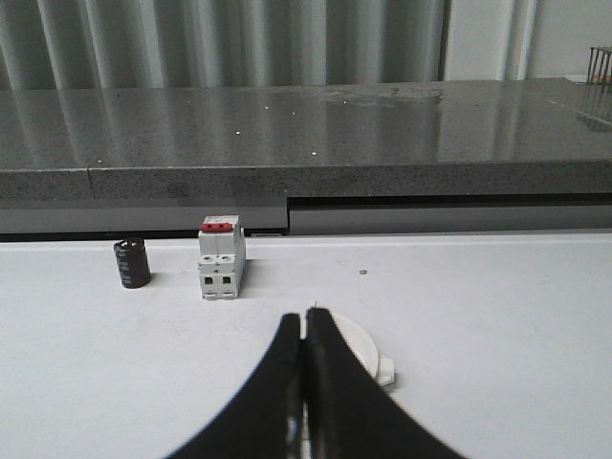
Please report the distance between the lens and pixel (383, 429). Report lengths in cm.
That's 6.7 cm.

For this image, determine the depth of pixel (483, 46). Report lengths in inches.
The camera is 40.1 in from pixel (483, 46).

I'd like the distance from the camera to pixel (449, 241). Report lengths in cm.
Around 57.3 cm.

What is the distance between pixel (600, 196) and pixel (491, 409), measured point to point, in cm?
roughly 38.3 cm

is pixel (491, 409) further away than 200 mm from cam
Yes

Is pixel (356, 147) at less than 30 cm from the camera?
No

